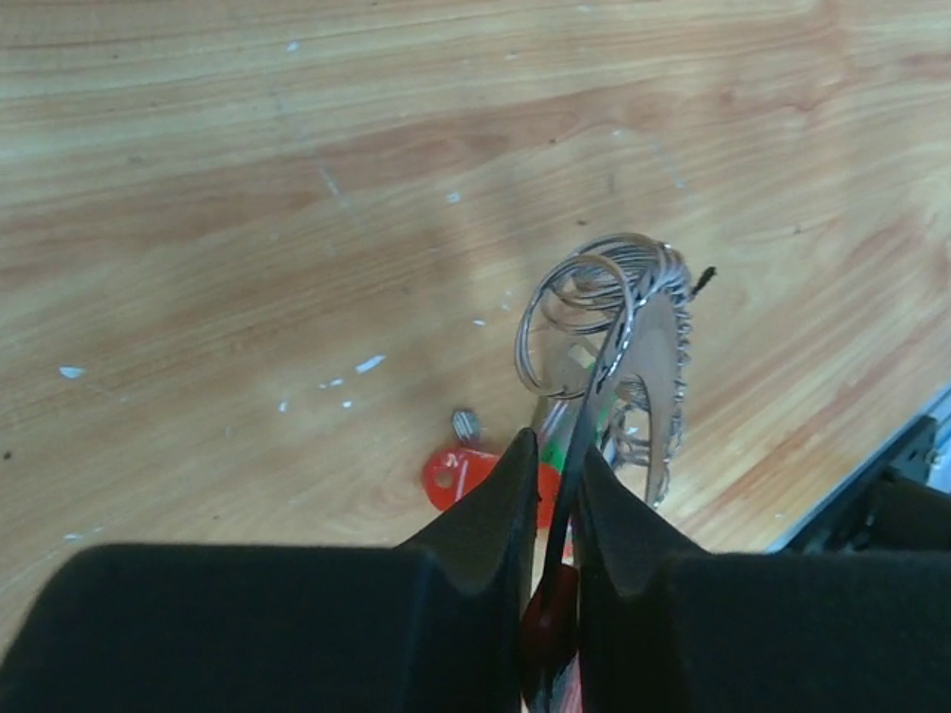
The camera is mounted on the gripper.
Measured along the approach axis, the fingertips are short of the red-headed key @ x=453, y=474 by 2.5 centimetres.
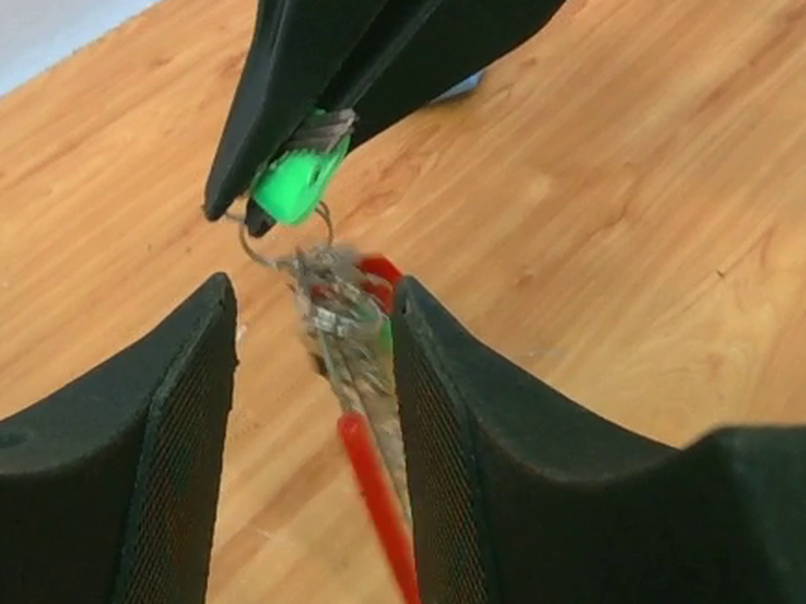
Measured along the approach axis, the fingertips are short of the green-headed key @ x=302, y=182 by 2.0 centimetres.
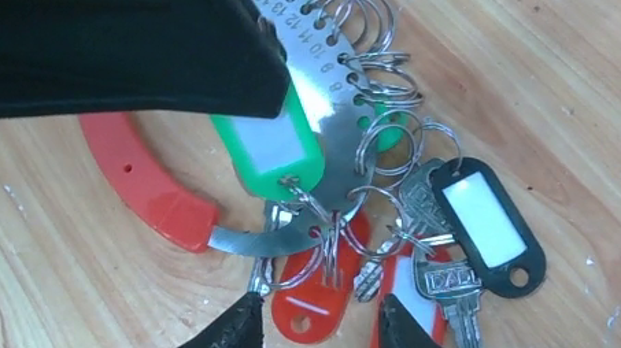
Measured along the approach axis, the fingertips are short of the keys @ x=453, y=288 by 2.4 centimetres.
